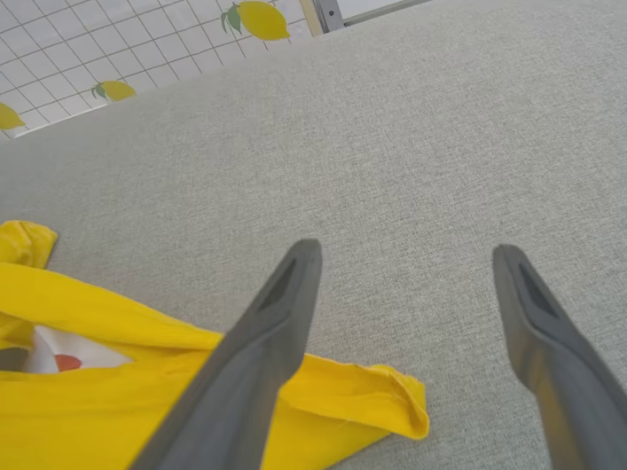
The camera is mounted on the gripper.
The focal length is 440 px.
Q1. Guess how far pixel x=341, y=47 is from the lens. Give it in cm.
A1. 39.0 cm

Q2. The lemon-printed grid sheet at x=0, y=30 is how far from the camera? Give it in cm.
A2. 85.1 cm

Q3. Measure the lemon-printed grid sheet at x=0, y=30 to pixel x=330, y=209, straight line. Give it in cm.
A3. 89.2 cm

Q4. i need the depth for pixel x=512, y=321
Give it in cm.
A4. 8.5 cm

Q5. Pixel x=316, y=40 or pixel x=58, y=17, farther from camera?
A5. pixel x=58, y=17

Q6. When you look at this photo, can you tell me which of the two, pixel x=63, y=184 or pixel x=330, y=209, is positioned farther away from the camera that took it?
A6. pixel x=63, y=184

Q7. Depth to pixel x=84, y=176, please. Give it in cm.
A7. 36.9 cm

